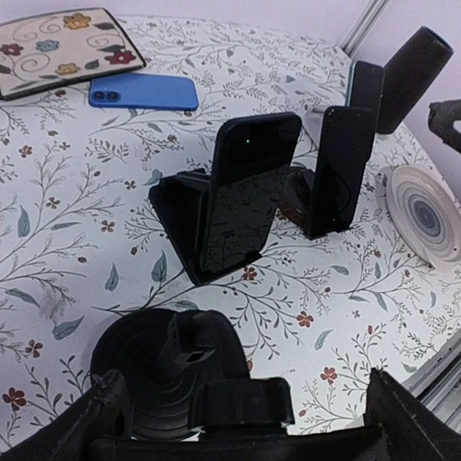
The black phone @ (254, 146): still ahead of the fingertips after they advance 0.32 metres in the direction they face? (Y/N)
N
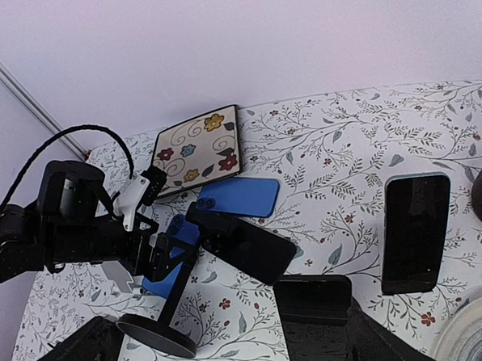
The blue phone @ (249, 197): still ahead of the fingertips after they advance 0.2 metres in the direction they face? (Y/N)
Y
